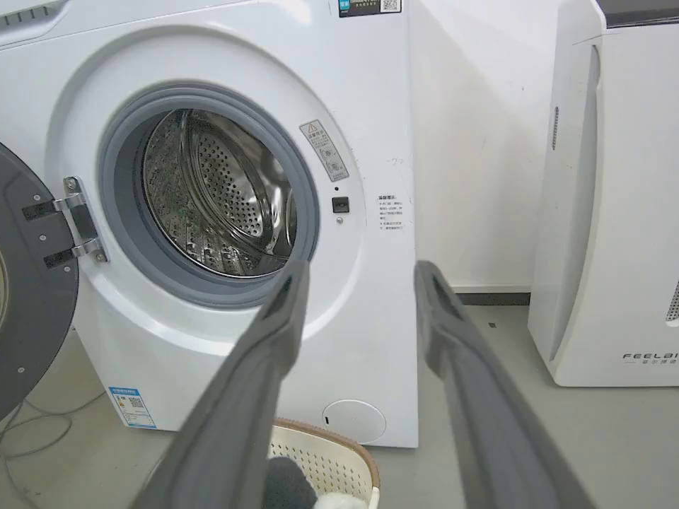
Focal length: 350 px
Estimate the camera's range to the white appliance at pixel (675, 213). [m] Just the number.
0.51
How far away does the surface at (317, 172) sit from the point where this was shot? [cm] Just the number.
46
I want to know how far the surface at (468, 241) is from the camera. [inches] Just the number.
38
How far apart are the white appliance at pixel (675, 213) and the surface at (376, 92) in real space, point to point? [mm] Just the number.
516
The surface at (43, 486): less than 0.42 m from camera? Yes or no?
No
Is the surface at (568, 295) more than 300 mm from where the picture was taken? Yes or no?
Yes
